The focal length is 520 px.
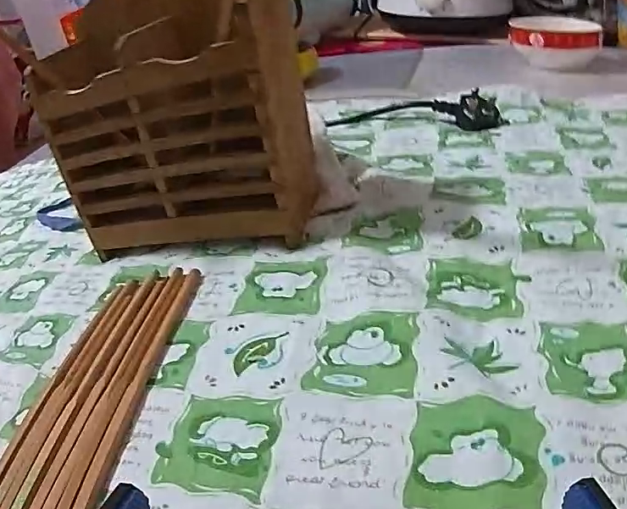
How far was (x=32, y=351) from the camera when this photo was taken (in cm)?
25.3

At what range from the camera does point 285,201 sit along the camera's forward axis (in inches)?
10.92

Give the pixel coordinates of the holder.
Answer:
(179, 139)

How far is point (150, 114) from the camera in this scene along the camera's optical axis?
10.32 inches

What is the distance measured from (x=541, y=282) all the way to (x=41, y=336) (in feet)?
0.856

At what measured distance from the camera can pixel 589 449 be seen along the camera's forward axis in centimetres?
14.1

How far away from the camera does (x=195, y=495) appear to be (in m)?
0.160

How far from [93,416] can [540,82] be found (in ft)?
1.809

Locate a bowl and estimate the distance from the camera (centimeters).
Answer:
[556,41], 53.4 centimeters

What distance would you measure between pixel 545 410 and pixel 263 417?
0.332 ft

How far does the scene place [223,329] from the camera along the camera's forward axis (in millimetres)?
236

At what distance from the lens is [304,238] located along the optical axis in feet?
0.976

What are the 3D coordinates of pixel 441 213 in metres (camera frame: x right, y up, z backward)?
(0.071, 0.024, -0.284)

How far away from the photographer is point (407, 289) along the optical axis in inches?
9.05

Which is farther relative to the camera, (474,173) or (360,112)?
(360,112)

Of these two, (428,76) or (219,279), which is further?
(428,76)

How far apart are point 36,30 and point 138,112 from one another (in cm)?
266.0

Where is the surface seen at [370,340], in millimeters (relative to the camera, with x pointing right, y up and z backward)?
(23, -35, -207)

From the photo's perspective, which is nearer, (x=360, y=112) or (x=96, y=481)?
(x=96, y=481)

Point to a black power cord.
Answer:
(479, 113)
